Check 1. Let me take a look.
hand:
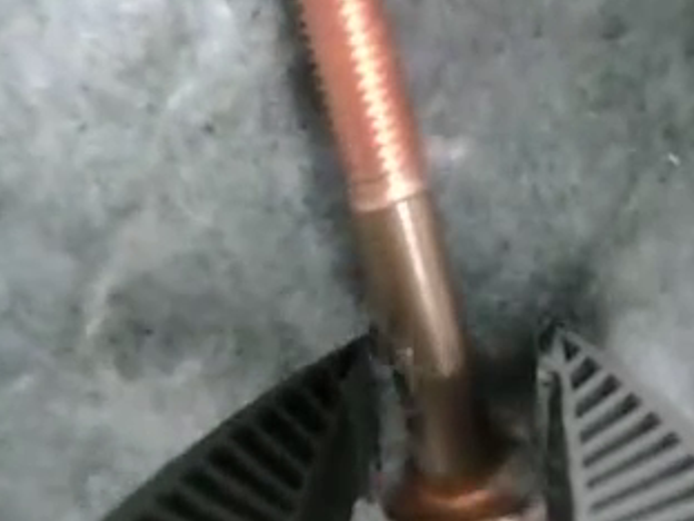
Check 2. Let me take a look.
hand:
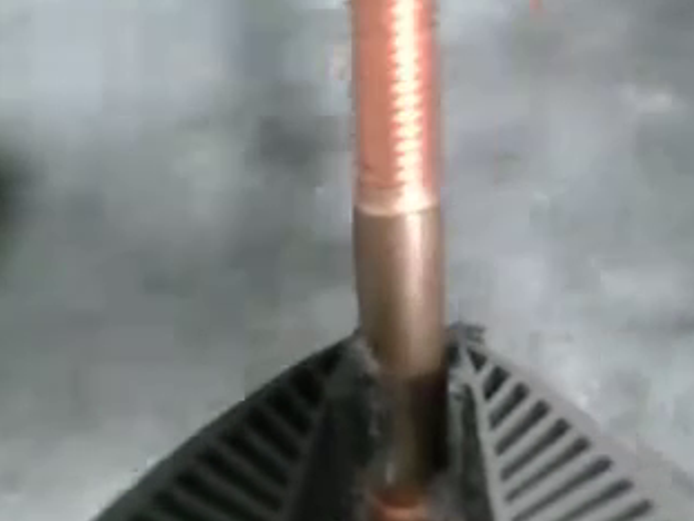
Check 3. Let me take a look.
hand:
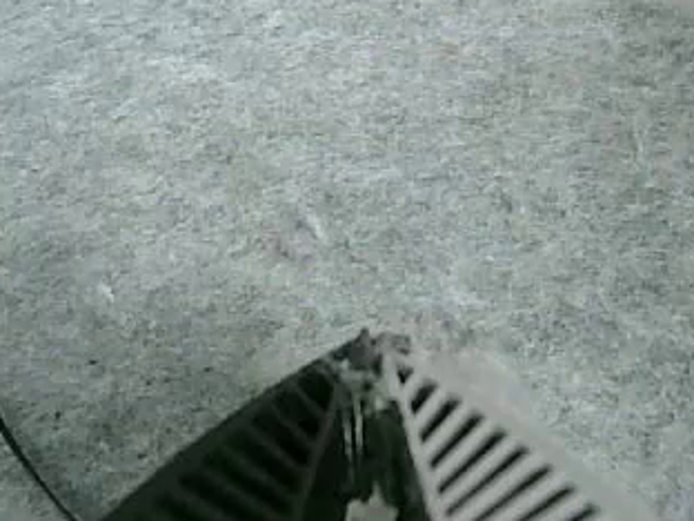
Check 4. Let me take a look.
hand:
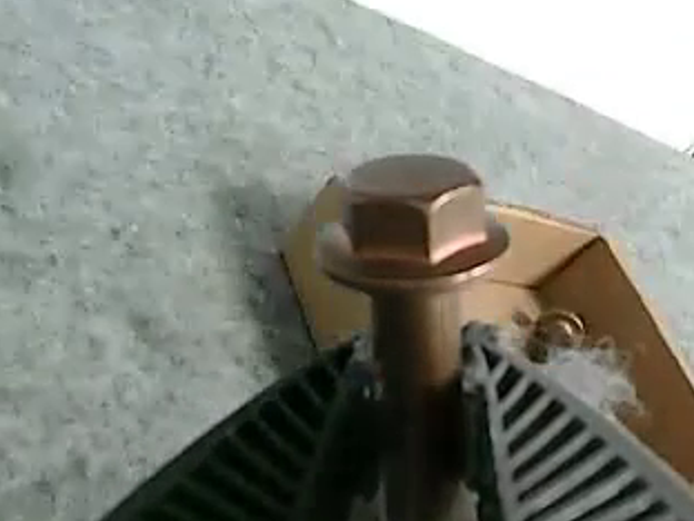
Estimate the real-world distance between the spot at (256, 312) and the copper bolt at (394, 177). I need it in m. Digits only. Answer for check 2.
0.044
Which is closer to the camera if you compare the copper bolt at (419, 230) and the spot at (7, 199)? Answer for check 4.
copper bolt at (419, 230)
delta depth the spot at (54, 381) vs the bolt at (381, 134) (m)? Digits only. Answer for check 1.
0.024
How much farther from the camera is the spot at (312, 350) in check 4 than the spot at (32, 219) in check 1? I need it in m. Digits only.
0.209
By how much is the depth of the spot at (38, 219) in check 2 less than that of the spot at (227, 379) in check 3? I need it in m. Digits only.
0.095
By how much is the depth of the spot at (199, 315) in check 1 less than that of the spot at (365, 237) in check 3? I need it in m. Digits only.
0.134
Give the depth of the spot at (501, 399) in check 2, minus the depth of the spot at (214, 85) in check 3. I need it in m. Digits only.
-0.190
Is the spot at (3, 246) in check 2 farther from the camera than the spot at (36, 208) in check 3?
no
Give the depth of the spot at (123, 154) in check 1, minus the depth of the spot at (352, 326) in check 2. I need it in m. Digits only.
-0.024
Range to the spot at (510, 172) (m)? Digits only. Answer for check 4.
0.513
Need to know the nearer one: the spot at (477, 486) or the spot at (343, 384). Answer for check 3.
spot at (477, 486)
